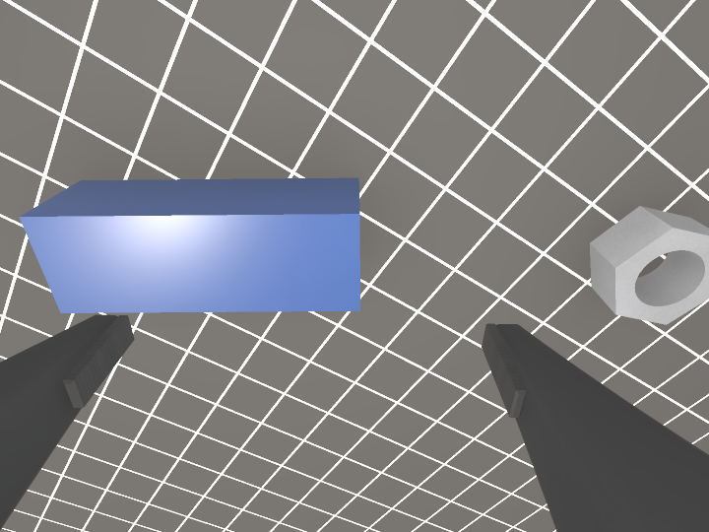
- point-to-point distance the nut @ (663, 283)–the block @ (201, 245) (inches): 7.1
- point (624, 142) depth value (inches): 6.1
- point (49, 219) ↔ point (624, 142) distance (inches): 7.7
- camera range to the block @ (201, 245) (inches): 5.4
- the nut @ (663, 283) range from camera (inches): 6.9
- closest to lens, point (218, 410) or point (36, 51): point (36, 51)
